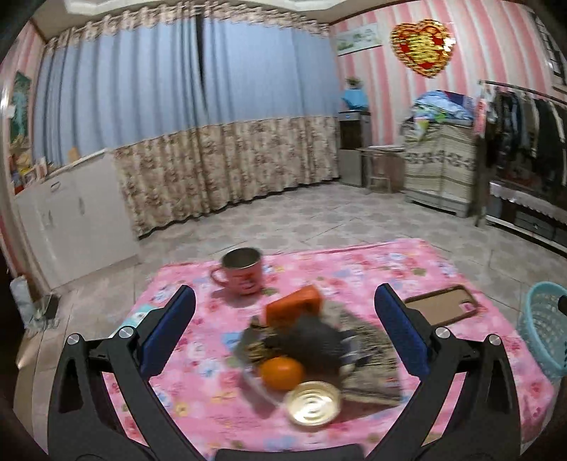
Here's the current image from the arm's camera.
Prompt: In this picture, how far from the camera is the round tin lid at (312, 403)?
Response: approximately 0.191 m

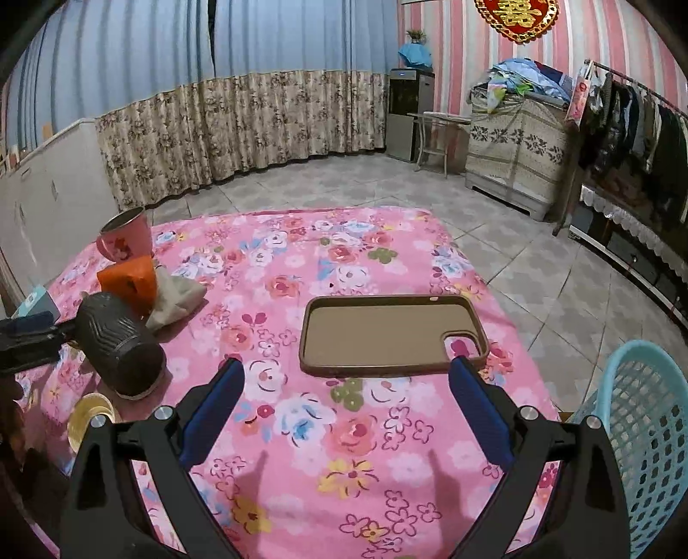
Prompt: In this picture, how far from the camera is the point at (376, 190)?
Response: approximately 1.762 m

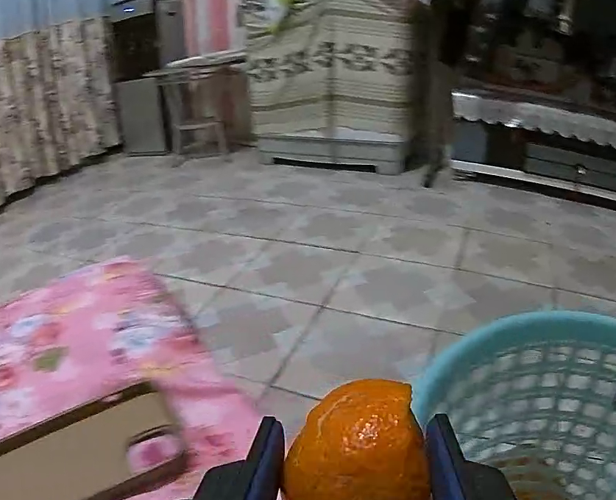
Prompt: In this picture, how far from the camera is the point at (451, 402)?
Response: approximately 0.246 m

